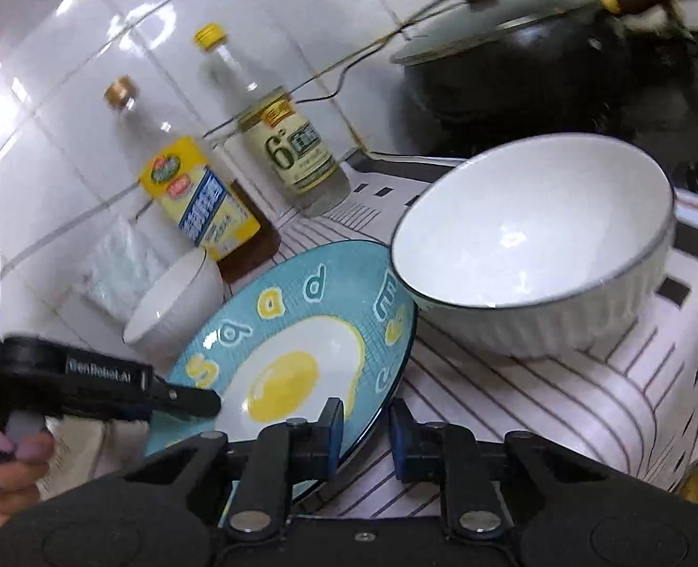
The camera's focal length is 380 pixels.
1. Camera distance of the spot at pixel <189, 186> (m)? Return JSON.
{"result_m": 0.358}
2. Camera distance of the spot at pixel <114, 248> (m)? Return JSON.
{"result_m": 0.383}
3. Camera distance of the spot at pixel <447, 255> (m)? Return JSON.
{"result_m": 0.170}
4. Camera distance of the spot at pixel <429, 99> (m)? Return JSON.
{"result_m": 0.377}
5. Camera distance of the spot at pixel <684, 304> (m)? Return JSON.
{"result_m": 0.117}
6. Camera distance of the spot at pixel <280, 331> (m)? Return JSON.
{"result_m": 0.265}
